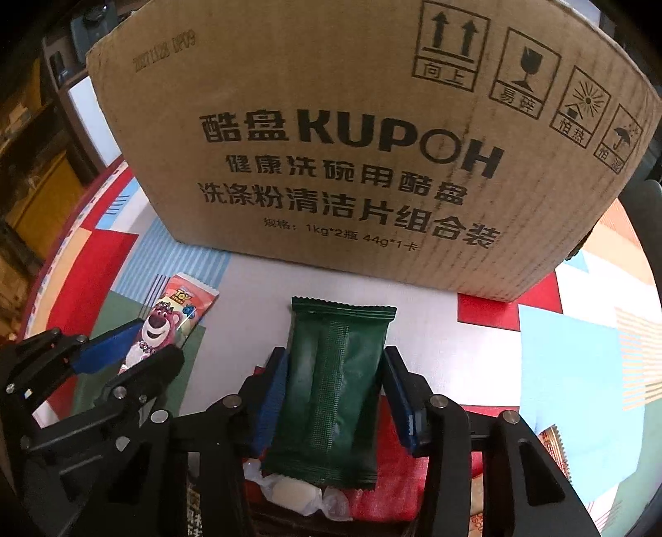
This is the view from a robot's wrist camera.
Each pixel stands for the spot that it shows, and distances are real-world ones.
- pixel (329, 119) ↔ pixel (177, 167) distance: 7.1 centimetres.
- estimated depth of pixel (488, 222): 7.9 centimetres.
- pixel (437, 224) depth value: 8.8 centimetres.
